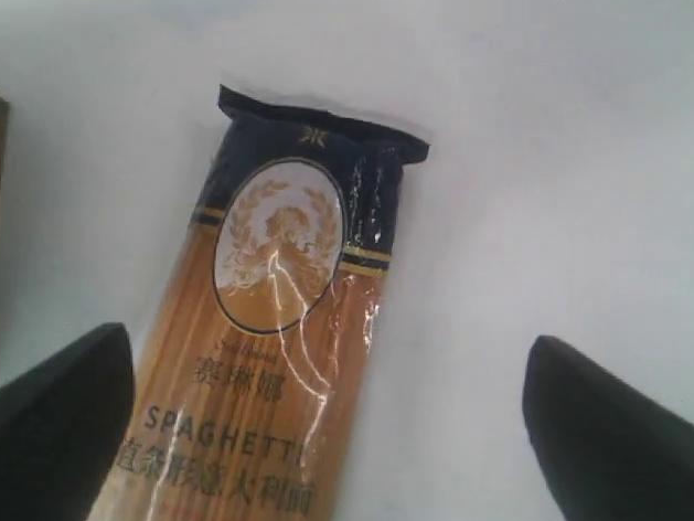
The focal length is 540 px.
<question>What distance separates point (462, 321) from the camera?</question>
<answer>Approximately 0.243 m.</answer>
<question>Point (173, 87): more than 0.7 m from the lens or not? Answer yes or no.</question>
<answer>no</answer>
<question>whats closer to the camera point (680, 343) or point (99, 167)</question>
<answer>Point (680, 343) sits closer.</answer>
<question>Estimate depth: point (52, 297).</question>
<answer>0.254 m, roughly.</answer>
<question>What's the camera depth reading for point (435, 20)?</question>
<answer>0.295 m or so.</answer>
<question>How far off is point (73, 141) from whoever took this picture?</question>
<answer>Around 0.281 m.</answer>
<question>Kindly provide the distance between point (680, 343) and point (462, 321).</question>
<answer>It comes to 0.091 m.</answer>
